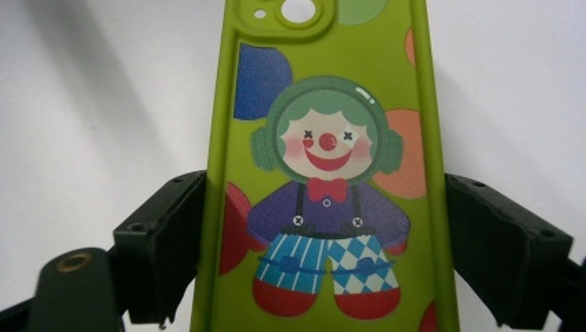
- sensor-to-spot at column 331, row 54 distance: 3.7 inches
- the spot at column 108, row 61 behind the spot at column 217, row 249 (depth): 3.9 inches
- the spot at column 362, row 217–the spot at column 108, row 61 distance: 7.0 inches
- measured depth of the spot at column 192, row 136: 6.3 inches
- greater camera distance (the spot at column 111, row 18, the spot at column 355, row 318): the spot at column 111, row 18
